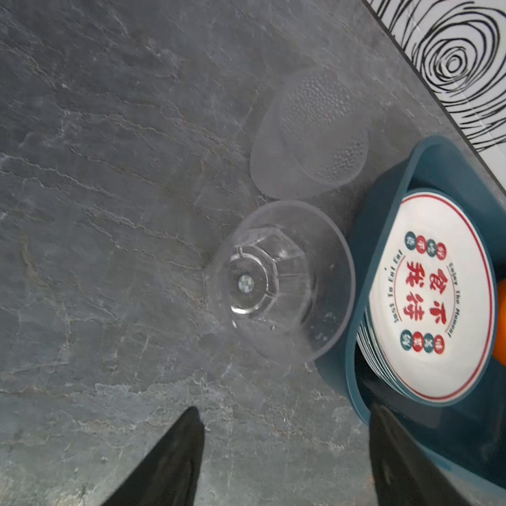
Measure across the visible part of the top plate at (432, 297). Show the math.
True size ~ 20.0 cm
Edge pixels: (407, 397), (463, 212)
Size in the image = sqrt((463 - 407)**2 + (397 - 212)**2) = 193 px
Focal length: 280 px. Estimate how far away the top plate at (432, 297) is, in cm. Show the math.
Depth = focal length * true size / size in the image = 280 * 20.0 / 193 = 29.0 cm
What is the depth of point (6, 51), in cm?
17.5
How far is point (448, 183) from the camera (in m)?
0.303
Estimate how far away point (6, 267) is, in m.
0.166
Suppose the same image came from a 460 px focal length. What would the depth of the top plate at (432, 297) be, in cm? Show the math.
Depth = focal length * true size / size in the image = 460 * 20.0 / 193 = 47.7 cm
